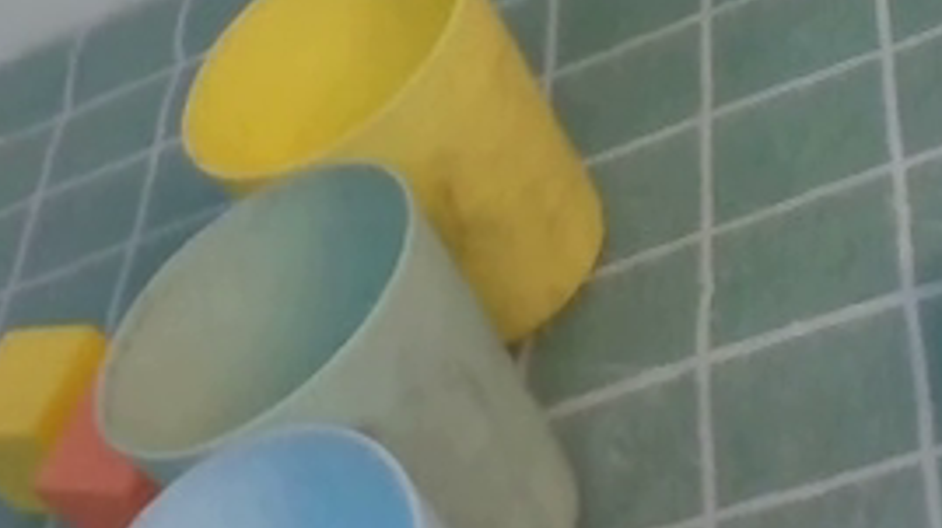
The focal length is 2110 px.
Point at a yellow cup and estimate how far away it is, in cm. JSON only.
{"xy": [379, 57], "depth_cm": 51.7}
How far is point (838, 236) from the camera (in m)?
0.475
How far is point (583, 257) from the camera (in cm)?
50.6
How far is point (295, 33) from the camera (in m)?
0.522
